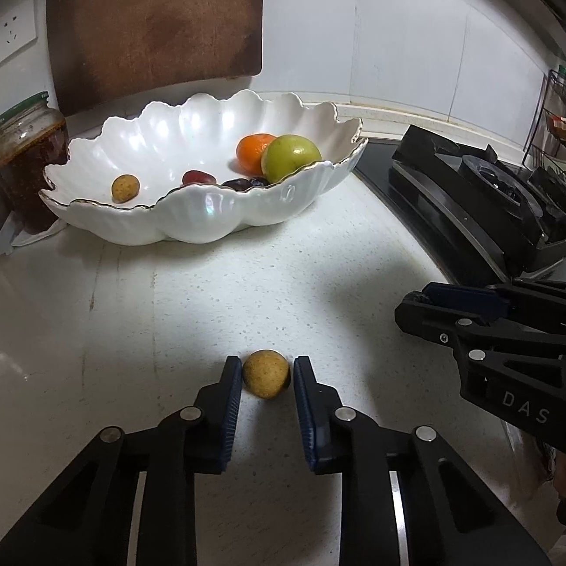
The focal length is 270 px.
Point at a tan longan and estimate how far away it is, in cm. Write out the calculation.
Location: (266, 379)
Endpoints: (266, 349), (266, 399)
Apparent span = 399 − 349 = 50 px
Actual span ≈ 2.3 cm
Depth = focal length × actual span / apparent span = 270 × 2.3 / 50 = 12.4 cm
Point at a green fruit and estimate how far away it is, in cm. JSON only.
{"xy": [292, 156], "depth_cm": 17.8}
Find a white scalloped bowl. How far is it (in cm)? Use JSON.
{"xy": [200, 191], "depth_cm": 10.8}
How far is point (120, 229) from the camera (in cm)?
12.9
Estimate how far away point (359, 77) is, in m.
0.30
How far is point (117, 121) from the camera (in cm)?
23.2
